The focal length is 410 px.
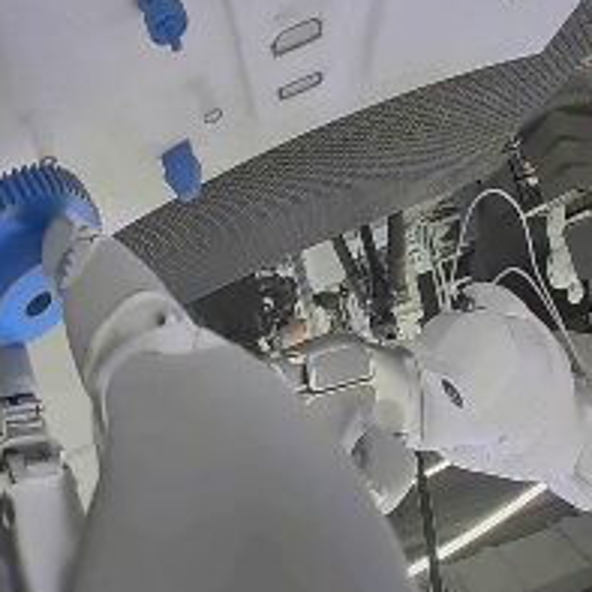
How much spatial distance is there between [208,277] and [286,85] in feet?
1.371

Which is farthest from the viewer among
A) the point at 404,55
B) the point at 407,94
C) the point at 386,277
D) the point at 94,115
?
the point at 386,277

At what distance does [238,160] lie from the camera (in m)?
0.299

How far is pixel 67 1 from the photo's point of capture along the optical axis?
11.5cm

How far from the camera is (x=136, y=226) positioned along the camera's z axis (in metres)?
0.326

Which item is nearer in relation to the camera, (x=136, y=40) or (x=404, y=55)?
(x=136, y=40)

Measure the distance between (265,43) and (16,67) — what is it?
10.8 cm

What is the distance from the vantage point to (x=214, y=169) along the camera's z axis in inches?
11.54

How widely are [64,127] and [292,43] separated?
4.43 inches

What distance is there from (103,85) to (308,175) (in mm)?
246

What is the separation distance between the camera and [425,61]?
0.842 ft

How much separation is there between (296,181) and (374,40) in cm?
18.4

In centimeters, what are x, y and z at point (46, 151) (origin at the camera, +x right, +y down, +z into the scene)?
(-11.7, -6.5, 17.5)

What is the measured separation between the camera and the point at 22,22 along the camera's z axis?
10.9cm

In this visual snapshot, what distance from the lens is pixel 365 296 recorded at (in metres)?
0.841

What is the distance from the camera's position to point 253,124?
258 mm

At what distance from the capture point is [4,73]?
121mm

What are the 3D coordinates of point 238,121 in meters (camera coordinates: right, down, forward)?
(-0.030, -0.085, 0.246)

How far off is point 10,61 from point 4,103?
0.021 metres

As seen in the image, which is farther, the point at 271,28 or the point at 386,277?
the point at 386,277

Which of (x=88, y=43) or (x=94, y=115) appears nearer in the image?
(x=88, y=43)

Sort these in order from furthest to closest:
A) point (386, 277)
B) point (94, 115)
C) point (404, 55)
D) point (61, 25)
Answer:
point (386, 277)
point (404, 55)
point (94, 115)
point (61, 25)

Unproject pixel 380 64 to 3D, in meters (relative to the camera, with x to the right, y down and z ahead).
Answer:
(0.056, -0.110, 0.244)
